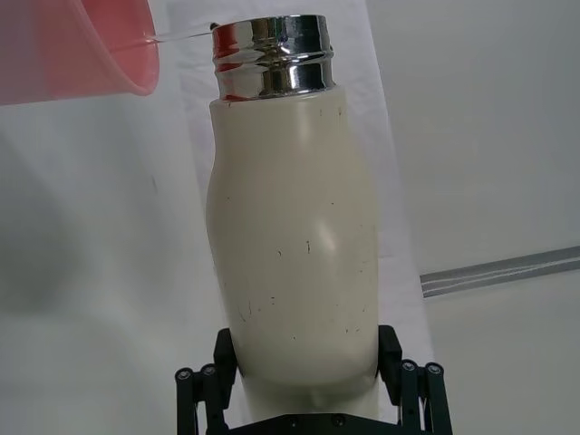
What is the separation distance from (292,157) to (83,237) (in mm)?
163

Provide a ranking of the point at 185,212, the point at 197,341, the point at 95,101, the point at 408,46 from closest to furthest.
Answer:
the point at 95,101 → the point at 197,341 → the point at 185,212 → the point at 408,46

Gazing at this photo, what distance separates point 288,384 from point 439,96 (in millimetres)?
737

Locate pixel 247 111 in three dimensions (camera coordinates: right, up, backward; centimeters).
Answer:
(-1.4, 3.6, -11.3)

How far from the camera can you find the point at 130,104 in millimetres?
326

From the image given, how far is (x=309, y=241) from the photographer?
4.74 inches

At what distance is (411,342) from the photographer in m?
0.57

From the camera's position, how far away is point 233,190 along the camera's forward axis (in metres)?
0.12

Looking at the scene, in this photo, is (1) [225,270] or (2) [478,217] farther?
(2) [478,217]

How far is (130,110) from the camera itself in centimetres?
32.3

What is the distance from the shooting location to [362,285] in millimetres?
136

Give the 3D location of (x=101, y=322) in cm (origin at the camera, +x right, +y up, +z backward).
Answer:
(-11.6, -6.0, -21.5)

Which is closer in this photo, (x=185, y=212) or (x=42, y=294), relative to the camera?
(x=42, y=294)

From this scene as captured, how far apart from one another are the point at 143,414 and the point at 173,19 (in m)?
0.57

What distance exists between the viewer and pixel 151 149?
362 mm

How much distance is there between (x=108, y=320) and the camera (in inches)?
8.79

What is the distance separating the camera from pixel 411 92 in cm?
72.3

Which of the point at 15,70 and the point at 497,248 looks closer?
the point at 15,70

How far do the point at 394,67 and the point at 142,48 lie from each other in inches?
26.22

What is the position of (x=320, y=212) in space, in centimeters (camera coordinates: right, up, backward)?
(0.9, 0.4, -11.9)

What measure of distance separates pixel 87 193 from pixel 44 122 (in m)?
0.05

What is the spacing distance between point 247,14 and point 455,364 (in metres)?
0.83

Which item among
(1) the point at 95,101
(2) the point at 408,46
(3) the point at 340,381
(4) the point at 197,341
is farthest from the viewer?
(2) the point at 408,46
